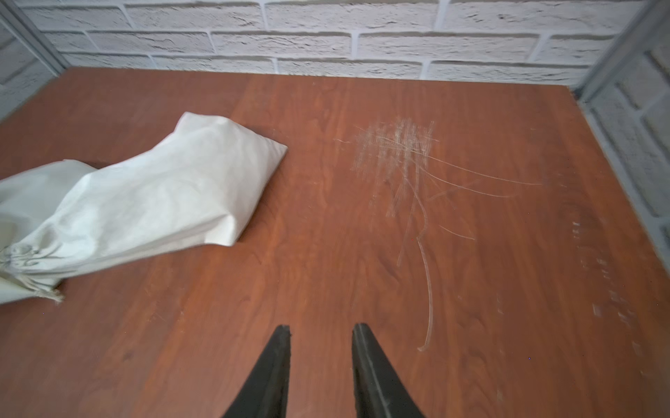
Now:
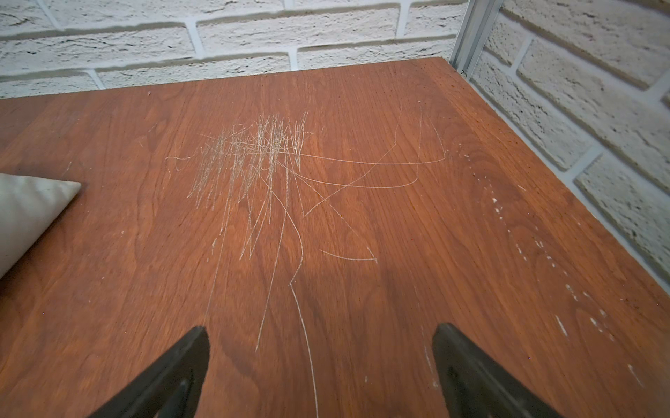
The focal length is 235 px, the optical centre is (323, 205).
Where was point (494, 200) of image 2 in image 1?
[574, 223]
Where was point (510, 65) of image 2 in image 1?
[637, 109]
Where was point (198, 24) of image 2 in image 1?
[360, 35]
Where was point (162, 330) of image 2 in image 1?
[346, 242]
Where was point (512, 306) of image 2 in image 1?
[564, 291]
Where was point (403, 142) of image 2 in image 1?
[509, 162]
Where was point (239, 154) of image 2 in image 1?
[383, 146]
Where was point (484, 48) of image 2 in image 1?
[616, 85]
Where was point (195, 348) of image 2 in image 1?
on the gripper
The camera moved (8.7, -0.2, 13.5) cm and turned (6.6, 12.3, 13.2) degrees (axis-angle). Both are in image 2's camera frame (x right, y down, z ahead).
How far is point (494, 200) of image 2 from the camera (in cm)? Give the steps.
Same point in image 1: (574, 223)
Lens distortion: small
With the camera's turn undone = (574, 223) rotated by (-6.6, -12.3, -13.2) degrees = (486, 202)
Shift in x = 486 − 494 = -8 px, too small to triangulate
Depth ≈ 21.0 cm
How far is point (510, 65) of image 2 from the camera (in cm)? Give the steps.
Same point in image 1: (637, 109)
Lens distortion: small, but non-square pixels can throw off triangulation
Depth ≈ 32.0 cm
